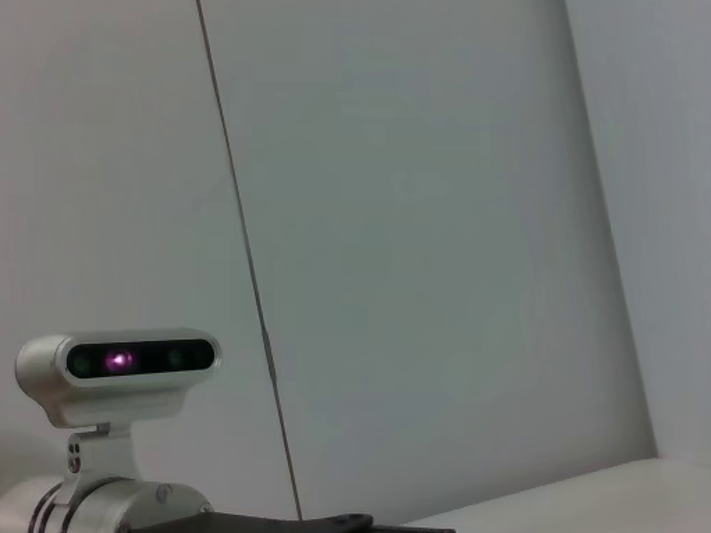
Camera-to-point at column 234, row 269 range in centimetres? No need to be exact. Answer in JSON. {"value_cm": 78}
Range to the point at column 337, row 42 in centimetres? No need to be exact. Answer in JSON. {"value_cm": 81}
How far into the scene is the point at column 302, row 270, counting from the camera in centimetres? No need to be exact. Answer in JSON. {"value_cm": 79}
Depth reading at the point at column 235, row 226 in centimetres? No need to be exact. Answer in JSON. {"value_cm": 78}
